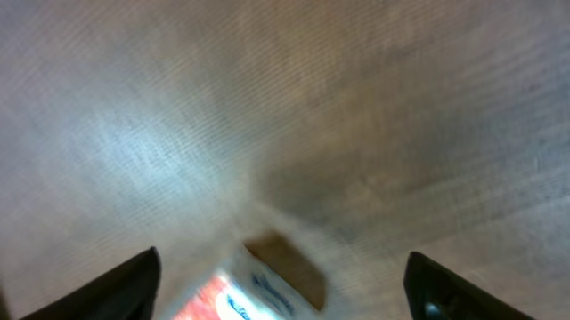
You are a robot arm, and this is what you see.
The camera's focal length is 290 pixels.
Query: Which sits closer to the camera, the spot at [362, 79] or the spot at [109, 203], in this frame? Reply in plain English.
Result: The spot at [362, 79] is closer to the camera.
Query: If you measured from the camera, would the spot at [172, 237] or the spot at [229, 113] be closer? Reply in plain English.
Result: Pretty sure it's the spot at [229, 113].
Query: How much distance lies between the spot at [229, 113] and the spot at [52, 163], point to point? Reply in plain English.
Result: They're about 4 inches apart.
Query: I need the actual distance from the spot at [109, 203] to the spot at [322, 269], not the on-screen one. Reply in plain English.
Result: Roughly 4 inches.
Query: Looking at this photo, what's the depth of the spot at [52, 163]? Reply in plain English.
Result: The camera is 6 inches from the spot at [52, 163].
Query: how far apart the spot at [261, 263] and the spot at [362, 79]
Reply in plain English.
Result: Somewhere around 4 inches.
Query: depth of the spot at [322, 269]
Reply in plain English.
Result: 5 inches or so.
